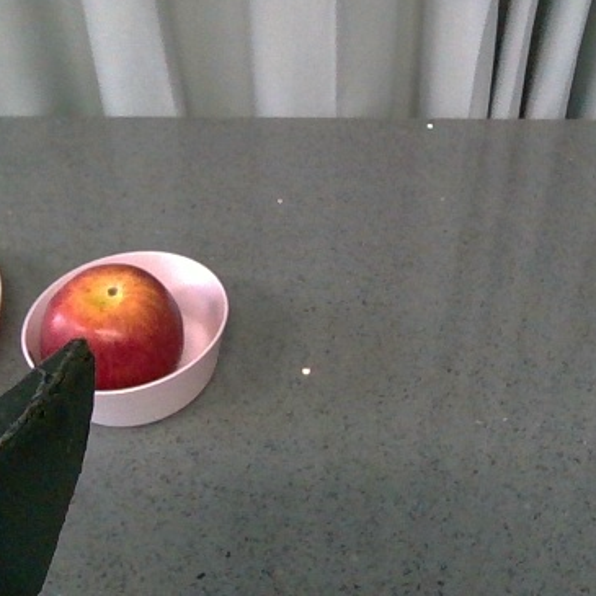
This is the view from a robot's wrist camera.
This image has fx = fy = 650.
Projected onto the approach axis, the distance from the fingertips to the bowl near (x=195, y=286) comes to 0.264 m.
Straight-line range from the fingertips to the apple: 0.281 m.
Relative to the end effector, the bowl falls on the left.
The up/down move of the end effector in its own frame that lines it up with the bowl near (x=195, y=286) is 0.183 m down.
